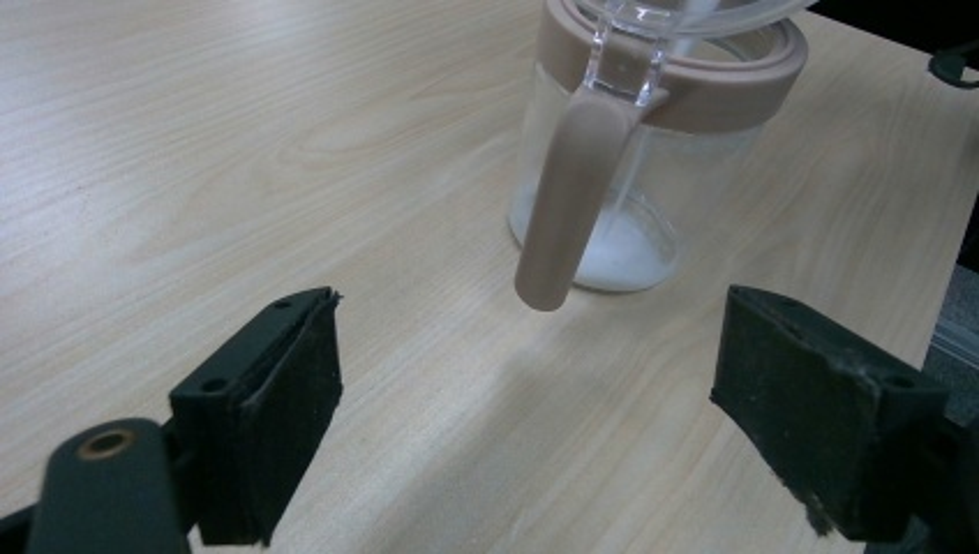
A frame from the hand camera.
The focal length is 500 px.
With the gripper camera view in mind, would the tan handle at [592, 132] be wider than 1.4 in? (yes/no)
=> no
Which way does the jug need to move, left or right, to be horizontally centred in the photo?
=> left
